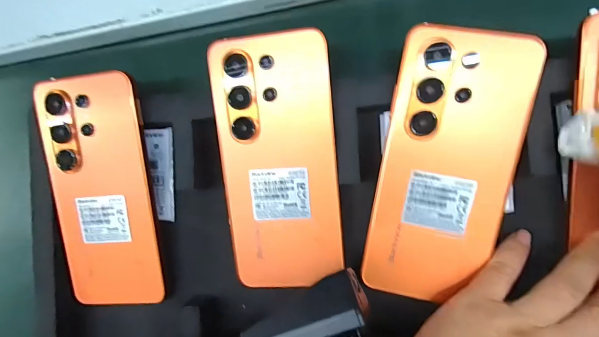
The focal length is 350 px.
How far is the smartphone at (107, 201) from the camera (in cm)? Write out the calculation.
Opposite edges: (81, 75), (123, 304)
True span parallel to the image plane ≈ 17.1 cm
Span in the image = √((123 - 81)² + (304 - 75)²) = 233 px
Distance = focal length × true span / span in the image = 350 × 17.1 / 233 = 25.7 cm
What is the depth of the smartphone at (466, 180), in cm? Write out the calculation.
Opposite edges: (480, 29), (420, 300)
True span parallel to the image plane ≈ 16.9 cm
Span in the image = √((480 - 420)² + (300 - 29)²) = 278 px
Distance = focal length × true span / span in the image = 350 × 16.9 / 278 = 21.3 cm
